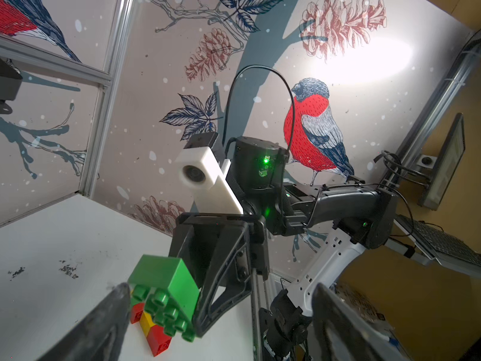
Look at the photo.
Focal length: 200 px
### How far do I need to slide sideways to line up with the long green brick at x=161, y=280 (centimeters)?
3 centimetres to the left.

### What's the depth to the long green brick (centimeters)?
12 centimetres, roughly.

